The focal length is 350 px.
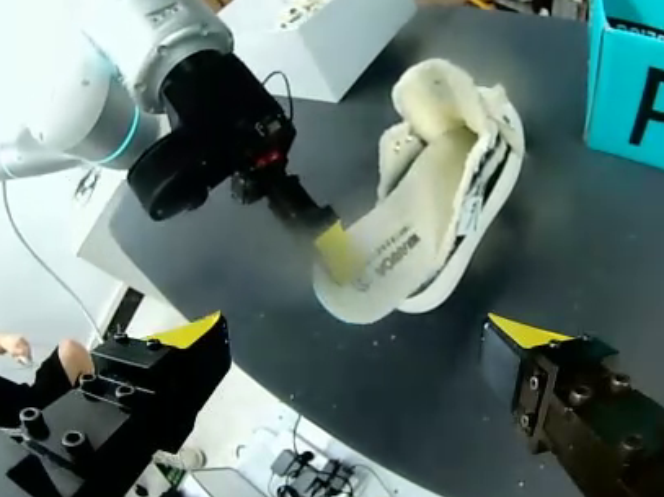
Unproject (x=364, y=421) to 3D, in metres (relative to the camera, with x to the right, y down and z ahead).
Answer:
(0.027, 0.157, 0.283)

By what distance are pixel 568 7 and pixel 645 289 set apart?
5.587ft

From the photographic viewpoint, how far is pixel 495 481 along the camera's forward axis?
0.212m

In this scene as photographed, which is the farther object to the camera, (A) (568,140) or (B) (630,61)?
(A) (568,140)

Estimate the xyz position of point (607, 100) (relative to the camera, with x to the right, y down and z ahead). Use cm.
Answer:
(26.1, -13.1, 22.5)

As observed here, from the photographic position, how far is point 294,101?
0.541 metres

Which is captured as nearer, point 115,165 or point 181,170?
point 181,170

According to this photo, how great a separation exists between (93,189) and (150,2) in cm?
122.6

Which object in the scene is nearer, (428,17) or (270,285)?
(270,285)

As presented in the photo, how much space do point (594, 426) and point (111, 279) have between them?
193.2 centimetres

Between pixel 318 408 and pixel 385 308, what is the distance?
0.140 metres

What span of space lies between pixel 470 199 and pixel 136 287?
4.568ft

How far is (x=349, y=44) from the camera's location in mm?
455

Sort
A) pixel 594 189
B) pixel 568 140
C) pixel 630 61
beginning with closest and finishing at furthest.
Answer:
pixel 630 61 → pixel 594 189 → pixel 568 140

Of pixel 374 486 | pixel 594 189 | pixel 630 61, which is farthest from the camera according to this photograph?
pixel 374 486

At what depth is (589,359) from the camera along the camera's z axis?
6.4 cm

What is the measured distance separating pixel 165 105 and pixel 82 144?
11.5cm

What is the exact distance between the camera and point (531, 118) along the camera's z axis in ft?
1.117

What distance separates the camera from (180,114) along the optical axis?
19.3 centimetres

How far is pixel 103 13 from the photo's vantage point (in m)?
0.185

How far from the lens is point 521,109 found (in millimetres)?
351

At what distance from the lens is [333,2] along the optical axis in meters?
0.397

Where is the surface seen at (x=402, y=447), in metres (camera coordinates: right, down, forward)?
(0.056, 0.175, 0.259)
